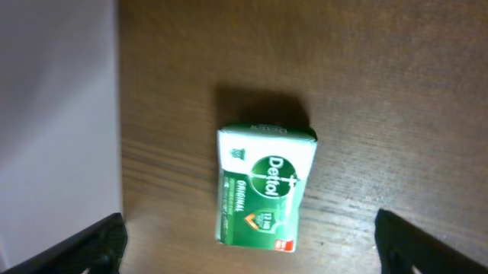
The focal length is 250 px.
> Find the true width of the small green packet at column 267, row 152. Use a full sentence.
The small green packet at column 267, row 152 is roughly 0.052 meters across.
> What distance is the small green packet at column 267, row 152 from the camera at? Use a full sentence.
The depth of the small green packet at column 267, row 152 is 0.141 meters.
